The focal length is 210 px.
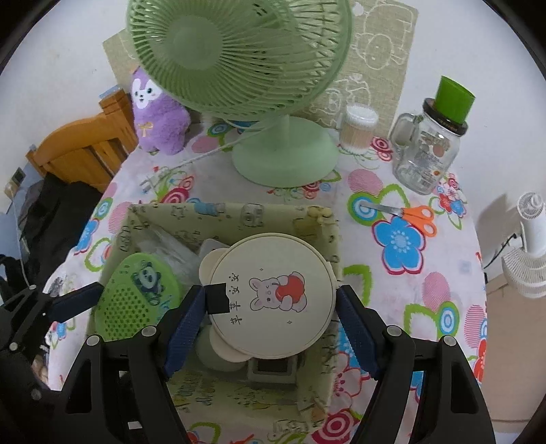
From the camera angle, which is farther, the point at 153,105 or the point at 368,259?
the point at 153,105

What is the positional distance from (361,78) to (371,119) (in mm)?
89

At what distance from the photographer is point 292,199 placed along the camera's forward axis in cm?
28.0

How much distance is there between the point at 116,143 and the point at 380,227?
68.3 cm

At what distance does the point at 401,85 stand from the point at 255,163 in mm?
297

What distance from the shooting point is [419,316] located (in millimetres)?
189

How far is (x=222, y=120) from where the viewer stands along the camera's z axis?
39.1cm

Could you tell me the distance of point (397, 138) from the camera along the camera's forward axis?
263mm

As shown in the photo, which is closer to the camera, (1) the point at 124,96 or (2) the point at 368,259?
(2) the point at 368,259

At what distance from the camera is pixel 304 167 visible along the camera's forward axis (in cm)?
29.1

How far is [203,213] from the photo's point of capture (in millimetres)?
162

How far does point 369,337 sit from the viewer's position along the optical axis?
2.69 inches

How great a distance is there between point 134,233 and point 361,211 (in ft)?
0.893

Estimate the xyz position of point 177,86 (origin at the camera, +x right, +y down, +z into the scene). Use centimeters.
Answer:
(-9.0, -14.0, 15.0)

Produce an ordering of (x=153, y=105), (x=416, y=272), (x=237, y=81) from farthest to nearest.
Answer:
(x=153, y=105) > (x=416, y=272) > (x=237, y=81)

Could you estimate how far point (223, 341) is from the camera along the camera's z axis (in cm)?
10.2

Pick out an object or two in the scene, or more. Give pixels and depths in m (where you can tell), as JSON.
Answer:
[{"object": "panda speaker", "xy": [136, 301], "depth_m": 0.119}, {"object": "round cream case", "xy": [273, 293], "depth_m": 0.110}, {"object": "glass jar", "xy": [426, 153]}, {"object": "wooden chair", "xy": [81, 150]}, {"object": "green desk fan", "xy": [238, 68], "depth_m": 0.120}, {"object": "purple plush", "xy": [158, 113], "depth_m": 0.283}]

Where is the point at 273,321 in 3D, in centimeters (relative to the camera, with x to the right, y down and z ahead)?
(0.1, 4.6, 10.4)
